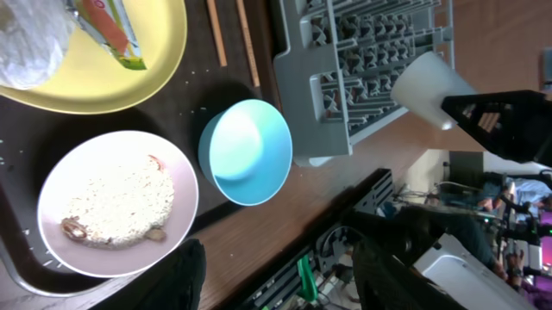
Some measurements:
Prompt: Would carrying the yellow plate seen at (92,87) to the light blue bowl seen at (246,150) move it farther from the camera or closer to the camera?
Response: Farther.

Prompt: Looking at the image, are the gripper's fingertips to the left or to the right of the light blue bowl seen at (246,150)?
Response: Right.

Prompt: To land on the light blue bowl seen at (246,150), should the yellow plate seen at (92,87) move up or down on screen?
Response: Down.

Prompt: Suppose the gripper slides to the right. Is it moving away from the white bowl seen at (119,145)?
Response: Yes.

